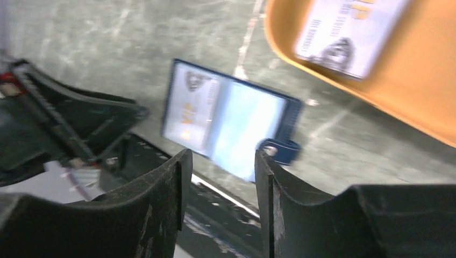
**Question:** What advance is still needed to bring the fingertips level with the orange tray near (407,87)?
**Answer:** ~6.2 cm

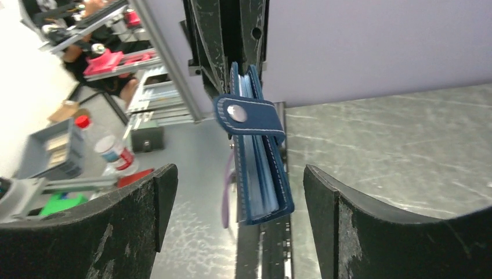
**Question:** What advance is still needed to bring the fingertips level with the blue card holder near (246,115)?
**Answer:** ~0.9 cm

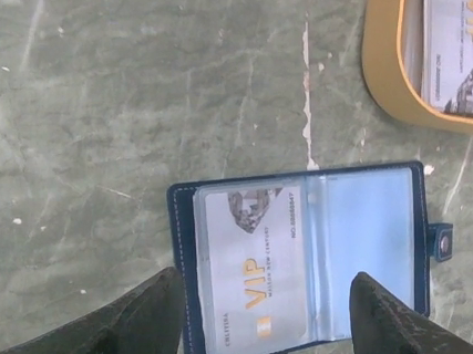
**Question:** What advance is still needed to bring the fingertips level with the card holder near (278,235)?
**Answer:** ~7.7 cm

